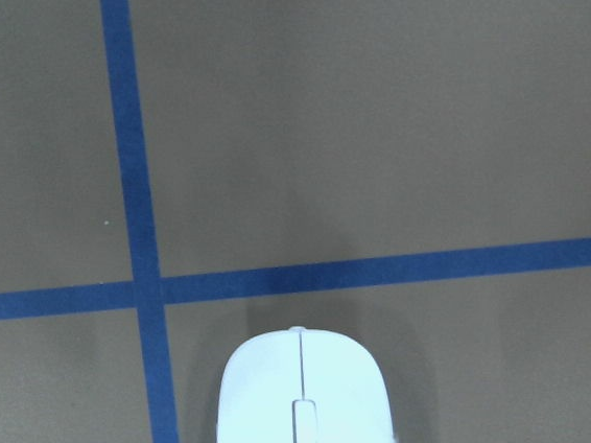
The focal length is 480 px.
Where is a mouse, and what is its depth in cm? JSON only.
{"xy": [299, 391], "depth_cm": 15.1}
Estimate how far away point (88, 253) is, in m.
0.174
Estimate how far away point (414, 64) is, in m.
0.163
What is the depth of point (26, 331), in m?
0.178
